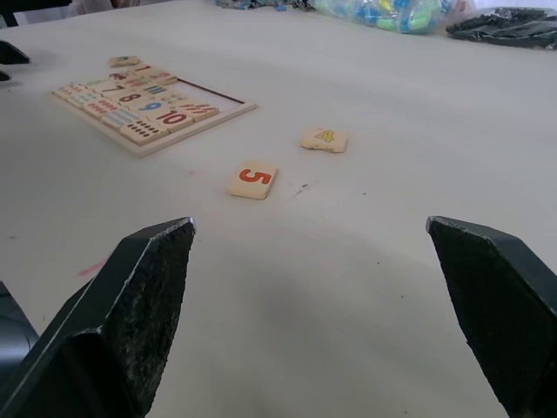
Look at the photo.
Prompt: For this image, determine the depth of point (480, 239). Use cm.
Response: 7.6 cm

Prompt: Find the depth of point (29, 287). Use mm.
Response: 166 mm

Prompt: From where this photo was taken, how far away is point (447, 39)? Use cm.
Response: 55.2 cm

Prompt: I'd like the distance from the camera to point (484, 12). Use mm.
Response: 563 mm

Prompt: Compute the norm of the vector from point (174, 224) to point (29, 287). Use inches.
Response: 5.0 in

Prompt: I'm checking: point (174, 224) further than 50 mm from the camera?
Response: yes

